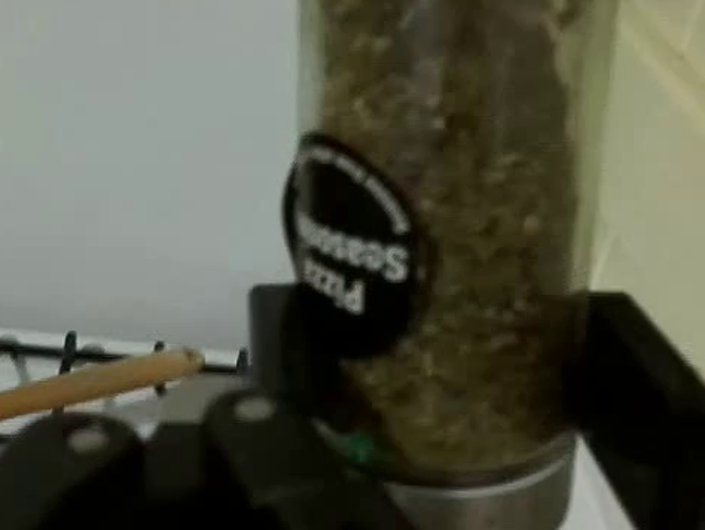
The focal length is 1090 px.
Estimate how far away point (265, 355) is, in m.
0.143
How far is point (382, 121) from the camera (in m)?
0.134
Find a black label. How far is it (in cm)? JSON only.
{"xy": [351, 230], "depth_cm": 14.2}
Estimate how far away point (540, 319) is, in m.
0.143
